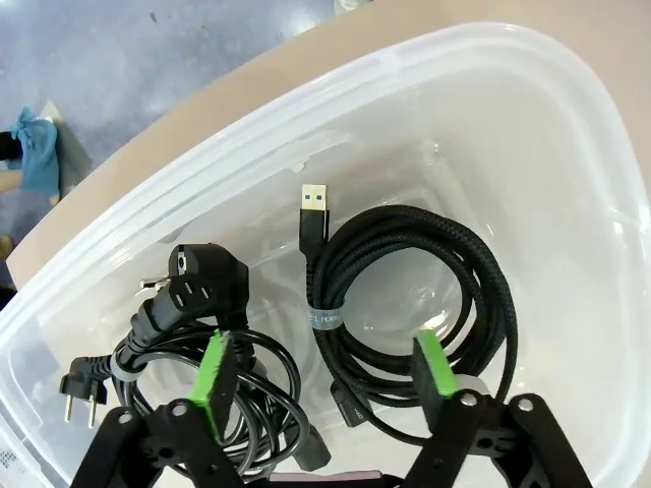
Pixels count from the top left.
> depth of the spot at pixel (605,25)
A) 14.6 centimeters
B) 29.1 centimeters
A) 14.6 centimeters
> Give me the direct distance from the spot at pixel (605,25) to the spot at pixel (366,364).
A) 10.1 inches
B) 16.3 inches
A) 10.1 inches
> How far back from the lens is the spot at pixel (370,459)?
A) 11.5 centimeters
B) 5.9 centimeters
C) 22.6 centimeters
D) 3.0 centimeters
C) 22.6 centimeters
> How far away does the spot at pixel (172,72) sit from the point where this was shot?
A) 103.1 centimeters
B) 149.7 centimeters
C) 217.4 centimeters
A) 103.1 centimeters
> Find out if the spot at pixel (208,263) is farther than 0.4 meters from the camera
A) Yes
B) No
B) No
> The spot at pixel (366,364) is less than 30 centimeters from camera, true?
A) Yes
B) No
A) Yes
